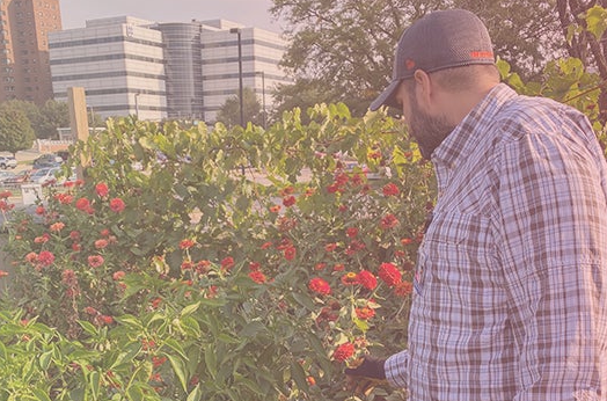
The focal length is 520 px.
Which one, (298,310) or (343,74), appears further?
(343,74)

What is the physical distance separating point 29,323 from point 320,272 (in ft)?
4.91

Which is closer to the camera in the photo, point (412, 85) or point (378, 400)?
point (412, 85)

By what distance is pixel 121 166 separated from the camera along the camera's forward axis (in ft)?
12.6

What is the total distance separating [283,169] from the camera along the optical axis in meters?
3.58

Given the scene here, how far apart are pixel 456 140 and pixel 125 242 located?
2.93 m

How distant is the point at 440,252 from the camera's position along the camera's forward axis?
104 cm

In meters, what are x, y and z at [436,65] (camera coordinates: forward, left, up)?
(1.10, -0.28, 0.28)

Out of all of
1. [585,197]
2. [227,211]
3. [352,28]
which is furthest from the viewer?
[352,28]

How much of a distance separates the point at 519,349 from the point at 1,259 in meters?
4.29

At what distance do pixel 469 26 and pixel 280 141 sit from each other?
2.42 m

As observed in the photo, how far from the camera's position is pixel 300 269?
104 inches

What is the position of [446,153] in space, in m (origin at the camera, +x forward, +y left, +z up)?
(1.13, -0.31, 0.10)

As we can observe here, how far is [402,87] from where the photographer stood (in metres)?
1.20

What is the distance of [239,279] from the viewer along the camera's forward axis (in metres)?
1.91

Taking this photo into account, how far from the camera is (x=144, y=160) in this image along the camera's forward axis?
3693mm

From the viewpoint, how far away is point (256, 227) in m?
3.41

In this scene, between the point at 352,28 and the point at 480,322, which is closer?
the point at 480,322

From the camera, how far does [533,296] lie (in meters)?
0.90

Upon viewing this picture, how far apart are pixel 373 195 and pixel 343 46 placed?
18034 millimetres

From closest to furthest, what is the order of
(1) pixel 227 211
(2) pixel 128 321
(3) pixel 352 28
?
(2) pixel 128 321, (1) pixel 227 211, (3) pixel 352 28

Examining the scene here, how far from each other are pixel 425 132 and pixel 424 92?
0.09m

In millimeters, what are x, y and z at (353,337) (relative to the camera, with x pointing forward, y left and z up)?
(2043, -196, -534)
